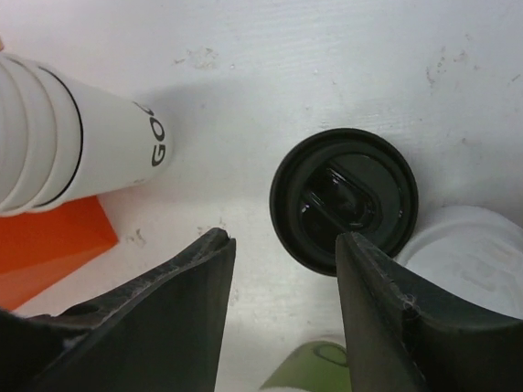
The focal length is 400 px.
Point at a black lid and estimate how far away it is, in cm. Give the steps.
Location: (343, 184)
Endpoints: (273, 221), (413, 176)
Size in the image = sqrt((413 - 273)**2 + (221 - 176)**2) = 147 px
True size ~ 8.6 cm
Distance from the camera = focal length * true size / size in the image = 400 * 8.6 / 147 = 23.4 cm
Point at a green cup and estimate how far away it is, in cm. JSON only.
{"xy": [314, 371], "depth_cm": 24.0}
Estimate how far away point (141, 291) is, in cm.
8.5
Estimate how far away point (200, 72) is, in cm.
31.5
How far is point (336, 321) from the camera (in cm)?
29.8
